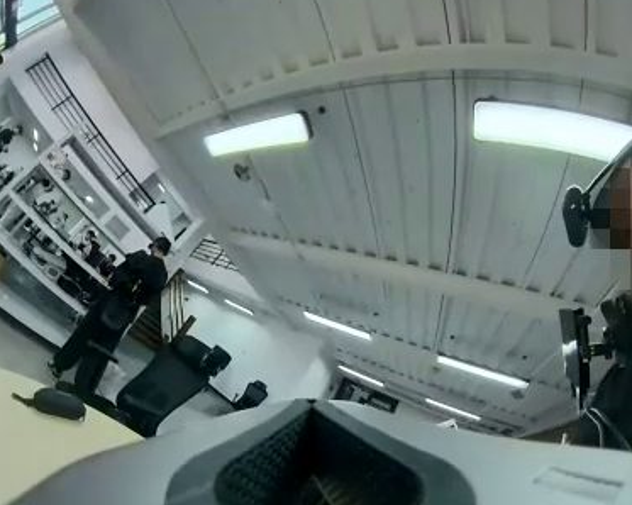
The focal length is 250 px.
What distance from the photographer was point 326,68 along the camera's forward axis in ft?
4.76

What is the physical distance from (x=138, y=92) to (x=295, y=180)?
2.41 m

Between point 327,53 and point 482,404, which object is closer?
point 327,53

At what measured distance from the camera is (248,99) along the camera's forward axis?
1.85m

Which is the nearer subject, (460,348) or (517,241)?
(517,241)

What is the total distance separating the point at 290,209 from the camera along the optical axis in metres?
3.07

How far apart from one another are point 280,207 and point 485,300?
251.0 cm

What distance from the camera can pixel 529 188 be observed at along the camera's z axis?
1458 mm

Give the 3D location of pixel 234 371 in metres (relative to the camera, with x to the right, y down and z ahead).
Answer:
(-2.025, 2.965, 5.776)

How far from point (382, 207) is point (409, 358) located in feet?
11.84

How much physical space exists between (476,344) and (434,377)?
6.974 feet

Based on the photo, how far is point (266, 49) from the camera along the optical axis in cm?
164.5

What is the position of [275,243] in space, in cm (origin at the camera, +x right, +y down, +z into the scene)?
(-60.2, -14.2, 376.2)

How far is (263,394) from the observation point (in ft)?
17.13

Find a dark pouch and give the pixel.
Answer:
(49, 404)

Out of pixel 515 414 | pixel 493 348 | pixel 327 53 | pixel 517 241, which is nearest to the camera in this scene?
pixel 327 53

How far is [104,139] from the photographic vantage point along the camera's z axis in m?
6.25

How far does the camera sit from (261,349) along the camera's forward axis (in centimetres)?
604.6
